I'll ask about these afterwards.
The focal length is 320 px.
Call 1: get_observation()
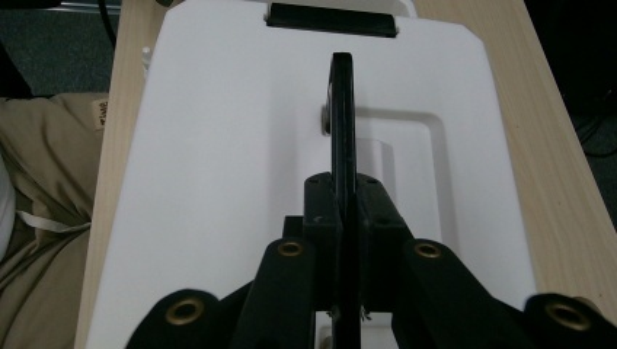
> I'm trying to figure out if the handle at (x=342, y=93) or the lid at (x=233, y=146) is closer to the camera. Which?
The handle
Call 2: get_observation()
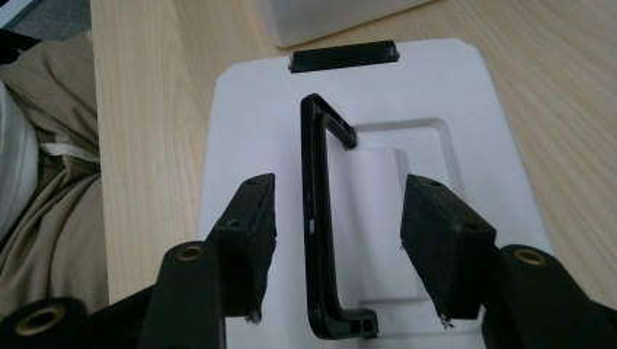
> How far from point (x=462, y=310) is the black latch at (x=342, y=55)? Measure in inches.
6.7 in
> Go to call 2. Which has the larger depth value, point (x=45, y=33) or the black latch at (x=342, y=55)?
Point (x=45, y=33)
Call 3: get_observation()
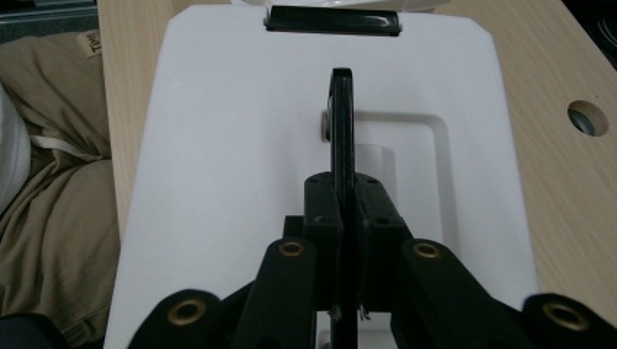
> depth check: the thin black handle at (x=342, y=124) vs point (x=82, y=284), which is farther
Point (x=82, y=284)
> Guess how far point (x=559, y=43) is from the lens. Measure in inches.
16.5 in
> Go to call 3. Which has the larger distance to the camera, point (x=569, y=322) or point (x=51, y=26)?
Point (x=51, y=26)
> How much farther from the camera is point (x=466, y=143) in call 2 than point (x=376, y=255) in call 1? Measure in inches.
3.8 in
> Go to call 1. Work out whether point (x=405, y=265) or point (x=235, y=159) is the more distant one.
Point (x=235, y=159)
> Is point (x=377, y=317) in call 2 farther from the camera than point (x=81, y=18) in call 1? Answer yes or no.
No
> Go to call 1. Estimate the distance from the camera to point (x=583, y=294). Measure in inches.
14.3 in
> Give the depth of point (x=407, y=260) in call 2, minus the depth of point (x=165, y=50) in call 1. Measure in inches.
-1.2 in
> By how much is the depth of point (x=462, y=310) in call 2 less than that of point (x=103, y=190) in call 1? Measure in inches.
10.0 in
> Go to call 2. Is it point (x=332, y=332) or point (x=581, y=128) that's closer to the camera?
Point (x=332, y=332)
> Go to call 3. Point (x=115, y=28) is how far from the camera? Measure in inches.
14.1 in
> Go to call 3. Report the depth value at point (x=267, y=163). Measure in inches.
6.9 in
